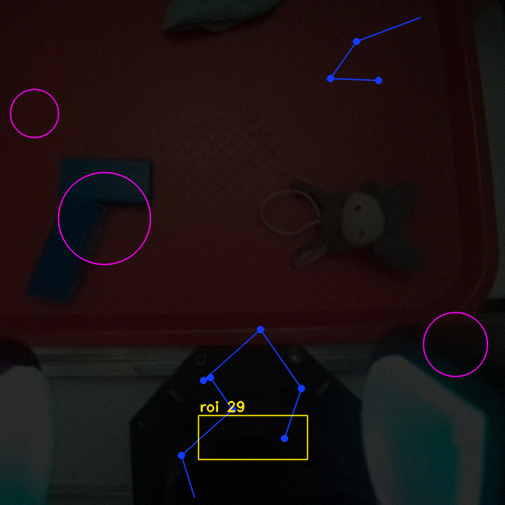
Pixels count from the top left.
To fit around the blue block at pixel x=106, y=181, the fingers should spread 3 cm.
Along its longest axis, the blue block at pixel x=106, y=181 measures 6 cm.
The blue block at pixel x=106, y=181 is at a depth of 29 cm.
